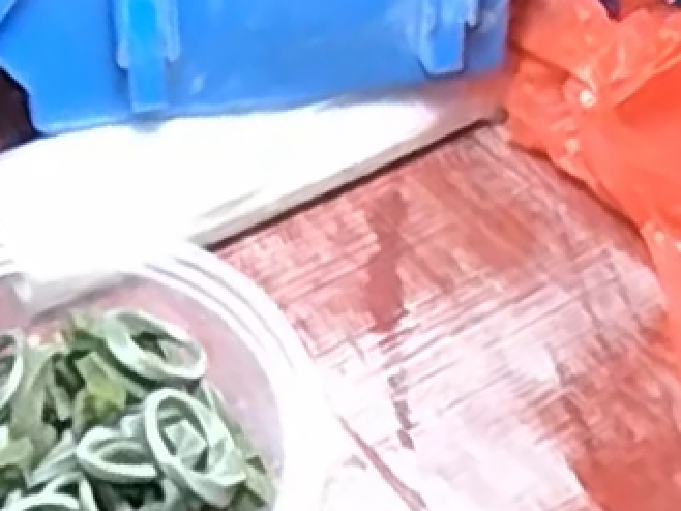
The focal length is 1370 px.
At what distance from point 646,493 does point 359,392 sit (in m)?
0.082

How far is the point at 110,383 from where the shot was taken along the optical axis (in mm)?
315

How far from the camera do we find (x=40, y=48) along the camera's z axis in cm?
37.1

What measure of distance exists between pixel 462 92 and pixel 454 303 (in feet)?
0.229

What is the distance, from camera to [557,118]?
1.414 ft

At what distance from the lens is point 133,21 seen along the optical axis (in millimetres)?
361

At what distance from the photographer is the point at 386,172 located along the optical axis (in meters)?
0.431

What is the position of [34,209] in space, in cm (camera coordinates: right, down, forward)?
(-8.6, -1.3, 38.1)

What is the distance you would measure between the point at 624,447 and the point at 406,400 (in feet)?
0.200

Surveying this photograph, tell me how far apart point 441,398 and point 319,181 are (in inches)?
3.03

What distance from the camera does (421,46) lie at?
0.392m

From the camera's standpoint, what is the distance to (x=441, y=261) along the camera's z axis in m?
0.415

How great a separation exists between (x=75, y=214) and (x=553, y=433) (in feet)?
0.480

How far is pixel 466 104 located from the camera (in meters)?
0.434

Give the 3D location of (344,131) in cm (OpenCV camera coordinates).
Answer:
(0.1, -3.8, 41.4)

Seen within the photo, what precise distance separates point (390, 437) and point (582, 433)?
2.13 inches

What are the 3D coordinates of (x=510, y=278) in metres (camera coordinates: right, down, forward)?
(0.051, 0.007, 0.415)

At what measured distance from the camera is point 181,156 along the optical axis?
39.8cm
